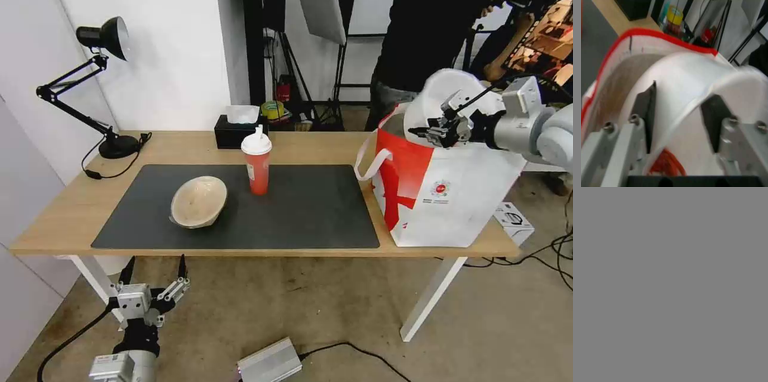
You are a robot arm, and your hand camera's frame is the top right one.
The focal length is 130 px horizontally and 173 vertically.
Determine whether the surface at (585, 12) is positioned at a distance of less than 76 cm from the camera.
yep
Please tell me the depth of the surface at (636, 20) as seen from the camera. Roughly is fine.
roughly 65 cm
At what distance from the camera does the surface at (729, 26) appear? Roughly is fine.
roughly 247 cm
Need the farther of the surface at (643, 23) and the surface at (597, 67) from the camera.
the surface at (643, 23)
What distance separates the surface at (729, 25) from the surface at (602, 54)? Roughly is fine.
roughly 255 cm
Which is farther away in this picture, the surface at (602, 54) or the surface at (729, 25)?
the surface at (729, 25)
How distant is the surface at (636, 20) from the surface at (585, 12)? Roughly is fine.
roughly 23 cm
